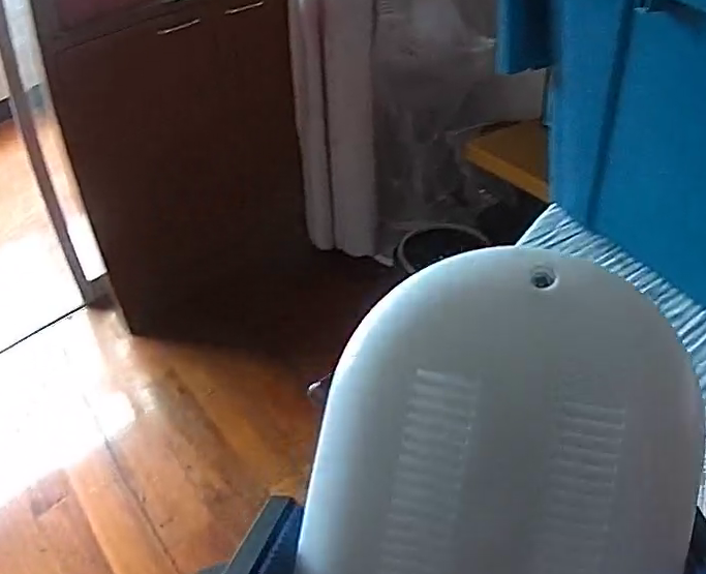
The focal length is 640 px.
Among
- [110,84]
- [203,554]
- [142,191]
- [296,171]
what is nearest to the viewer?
[203,554]

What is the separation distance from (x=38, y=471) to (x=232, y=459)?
0.484 meters

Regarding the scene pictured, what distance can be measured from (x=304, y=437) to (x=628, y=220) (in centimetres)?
95.6

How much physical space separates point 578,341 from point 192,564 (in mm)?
1177

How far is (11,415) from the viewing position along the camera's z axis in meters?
1.440

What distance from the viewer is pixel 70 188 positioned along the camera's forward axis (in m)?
1.440

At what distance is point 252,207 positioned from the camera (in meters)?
1.643

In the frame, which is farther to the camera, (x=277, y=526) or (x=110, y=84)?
(x=110, y=84)

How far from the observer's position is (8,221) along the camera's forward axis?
7.197ft

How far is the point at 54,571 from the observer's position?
1.098 metres

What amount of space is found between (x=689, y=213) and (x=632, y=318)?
39.4 centimetres

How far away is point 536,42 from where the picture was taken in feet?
1.601

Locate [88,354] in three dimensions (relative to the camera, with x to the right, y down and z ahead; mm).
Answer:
(-709, 161, 1582)

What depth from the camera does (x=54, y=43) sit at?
46.55 inches

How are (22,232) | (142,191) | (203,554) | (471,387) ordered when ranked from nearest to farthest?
1. (471,387)
2. (203,554)
3. (142,191)
4. (22,232)

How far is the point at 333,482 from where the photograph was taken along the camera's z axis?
94 millimetres

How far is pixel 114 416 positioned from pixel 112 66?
0.780m

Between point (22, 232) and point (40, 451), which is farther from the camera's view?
point (22, 232)

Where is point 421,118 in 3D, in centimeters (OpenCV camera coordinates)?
(15.2, -40.0, 147.0)

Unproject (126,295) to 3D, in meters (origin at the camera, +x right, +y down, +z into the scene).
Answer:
(-0.592, 0.012, 1.583)

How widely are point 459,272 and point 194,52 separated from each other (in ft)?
4.628

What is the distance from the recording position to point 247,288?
1716mm

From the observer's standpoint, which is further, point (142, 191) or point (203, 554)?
point (142, 191)
